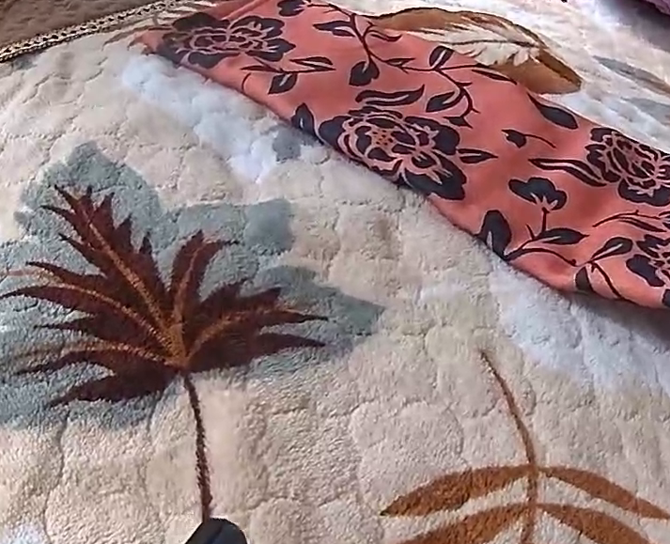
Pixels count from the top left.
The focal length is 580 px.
Input: pixel x=221, y=303 vs pixel x=388, y=225, which is further away
Output: pixel x=388, y=225
Input: How far from the camera would you say pixel x=215, y=204 is, in centimeters? Digits only.
Output: 22.0
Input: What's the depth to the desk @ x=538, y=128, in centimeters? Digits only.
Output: desk not visible
Input: If I'm looking through this camera, how far away is the cream leaf-patterned blanket @ x=213, y=369, in centimeters? Digits only.
Output: 16.7
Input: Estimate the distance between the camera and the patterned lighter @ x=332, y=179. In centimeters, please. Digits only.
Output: not in this picture
